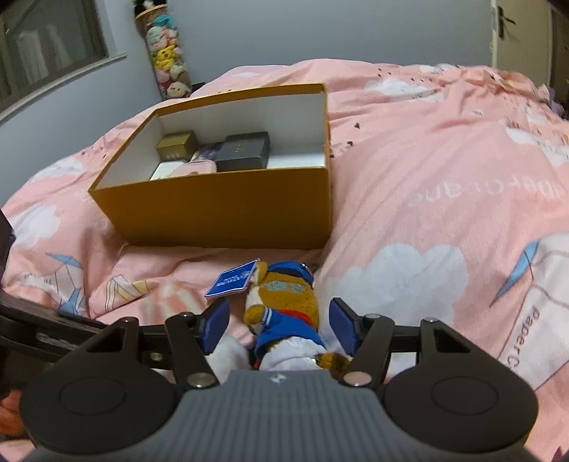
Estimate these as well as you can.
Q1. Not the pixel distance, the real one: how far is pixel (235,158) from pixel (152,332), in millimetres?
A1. Just about 345mm.

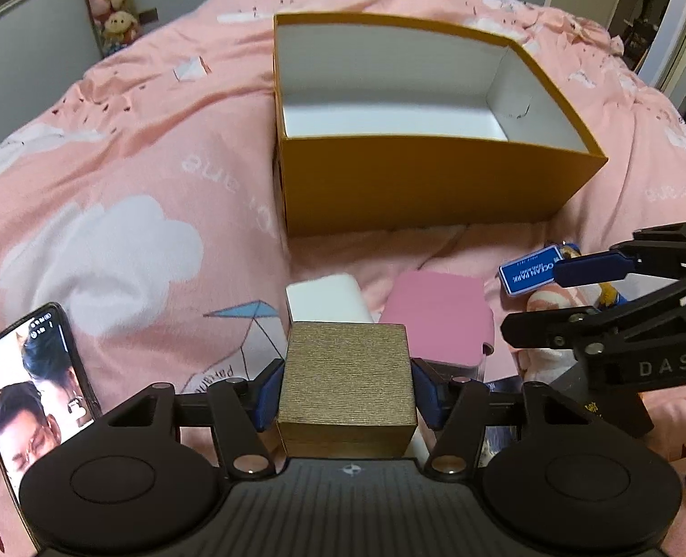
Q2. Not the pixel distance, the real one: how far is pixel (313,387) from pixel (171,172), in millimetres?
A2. Just about 173mm.

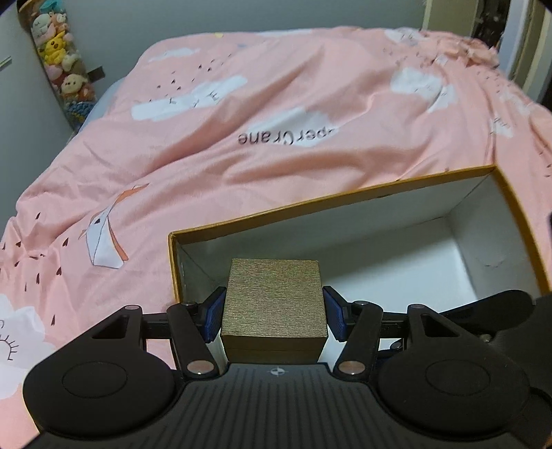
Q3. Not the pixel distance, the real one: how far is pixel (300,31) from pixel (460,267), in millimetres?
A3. Just about 874mm.

